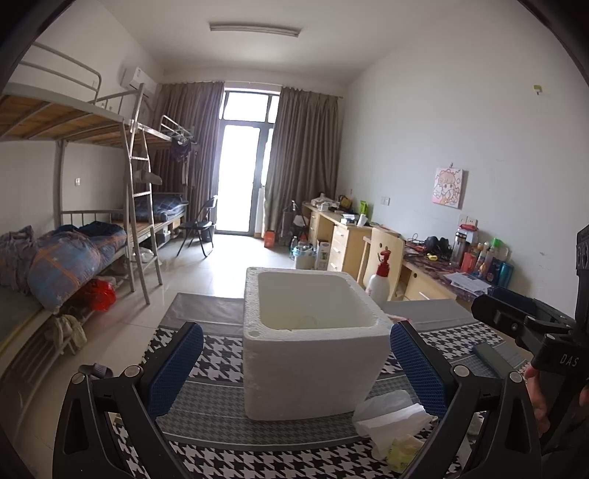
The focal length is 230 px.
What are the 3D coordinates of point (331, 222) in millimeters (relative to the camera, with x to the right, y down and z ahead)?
(435, -418, 2755)

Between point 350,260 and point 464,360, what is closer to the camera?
point 464,360

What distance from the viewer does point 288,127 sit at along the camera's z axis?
3.364 m

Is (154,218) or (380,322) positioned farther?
(154,218)

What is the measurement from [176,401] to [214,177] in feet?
12.418

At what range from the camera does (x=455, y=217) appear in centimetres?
135.2

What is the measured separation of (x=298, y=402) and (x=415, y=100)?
2.518 metres

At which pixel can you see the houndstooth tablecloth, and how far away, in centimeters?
[206, 420], 23.3 centimeters

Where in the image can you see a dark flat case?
[497, 356]

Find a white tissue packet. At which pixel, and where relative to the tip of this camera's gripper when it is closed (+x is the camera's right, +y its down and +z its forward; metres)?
[394,416], offset (0.141, 0.194, 0.111)

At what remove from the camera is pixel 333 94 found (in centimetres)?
328.4

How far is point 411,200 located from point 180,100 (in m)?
3.845

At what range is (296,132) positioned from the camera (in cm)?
340.9

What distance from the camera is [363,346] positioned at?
0.735ft

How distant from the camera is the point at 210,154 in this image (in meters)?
3.250

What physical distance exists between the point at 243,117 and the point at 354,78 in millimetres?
2063

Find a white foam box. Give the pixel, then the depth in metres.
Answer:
(313, 343), 0.209 metres

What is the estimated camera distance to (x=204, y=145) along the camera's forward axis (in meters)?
3.176

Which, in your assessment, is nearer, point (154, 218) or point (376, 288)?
point (376, 288)

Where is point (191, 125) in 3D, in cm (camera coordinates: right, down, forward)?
(-174.4, -217.3, 302.0)

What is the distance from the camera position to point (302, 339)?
0.207 metres
